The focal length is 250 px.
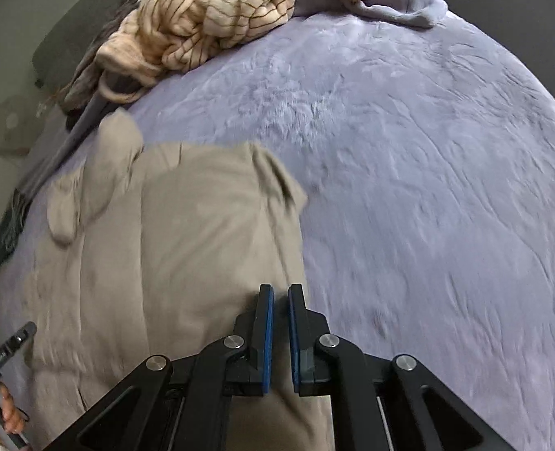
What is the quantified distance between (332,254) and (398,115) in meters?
0.128

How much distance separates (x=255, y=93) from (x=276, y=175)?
14.2 centimetres

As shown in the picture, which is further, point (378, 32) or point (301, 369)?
point (378, 32)

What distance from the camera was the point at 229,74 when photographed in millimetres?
287

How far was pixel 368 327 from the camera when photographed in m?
0.131

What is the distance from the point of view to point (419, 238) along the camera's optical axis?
138 mm

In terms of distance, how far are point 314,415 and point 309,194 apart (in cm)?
14.3

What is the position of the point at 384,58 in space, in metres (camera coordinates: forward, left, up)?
(0.203, -0.114, 0.178)

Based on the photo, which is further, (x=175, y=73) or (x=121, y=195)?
(x=175, y=73)

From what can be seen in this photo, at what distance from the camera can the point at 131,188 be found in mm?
205

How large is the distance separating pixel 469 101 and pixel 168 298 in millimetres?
280

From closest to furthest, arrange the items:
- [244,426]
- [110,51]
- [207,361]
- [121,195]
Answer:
[207,361] → [244,426] → [121,195] → [110,51]

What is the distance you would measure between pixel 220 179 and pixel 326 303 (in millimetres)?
106

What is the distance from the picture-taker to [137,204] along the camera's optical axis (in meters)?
0.181

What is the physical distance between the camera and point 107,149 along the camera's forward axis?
217 millimetres

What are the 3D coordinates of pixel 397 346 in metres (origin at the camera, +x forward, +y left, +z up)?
(0.120, -0.070, -0.070)

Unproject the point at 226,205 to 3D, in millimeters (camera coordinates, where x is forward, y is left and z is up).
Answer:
(154, 32, 13)

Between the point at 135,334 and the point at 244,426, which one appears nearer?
the point at 244,426

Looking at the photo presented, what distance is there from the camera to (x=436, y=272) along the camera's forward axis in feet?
0.416

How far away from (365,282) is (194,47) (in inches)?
18.26

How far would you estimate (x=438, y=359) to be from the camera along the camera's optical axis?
107mm

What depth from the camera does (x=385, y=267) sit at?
0.141 metres

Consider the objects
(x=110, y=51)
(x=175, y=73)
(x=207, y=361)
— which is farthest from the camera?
(x=175, y=73)
